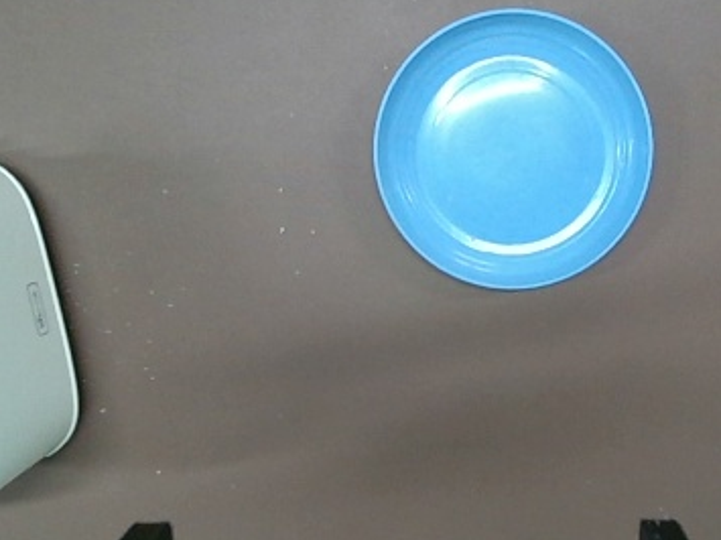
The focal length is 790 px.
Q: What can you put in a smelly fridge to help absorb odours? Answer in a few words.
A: An open box of baking soda
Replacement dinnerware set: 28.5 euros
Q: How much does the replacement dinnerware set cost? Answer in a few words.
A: 28.5 euros
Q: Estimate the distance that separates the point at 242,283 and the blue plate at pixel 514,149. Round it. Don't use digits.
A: Twenty-three centimetres
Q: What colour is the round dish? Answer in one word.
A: Blue
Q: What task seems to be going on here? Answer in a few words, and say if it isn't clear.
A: Not clear; nothing is being held
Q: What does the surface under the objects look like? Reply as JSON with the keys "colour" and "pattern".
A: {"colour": "greyish brown", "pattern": "plain"}
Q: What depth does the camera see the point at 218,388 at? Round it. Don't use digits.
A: Sixty-two centimetres
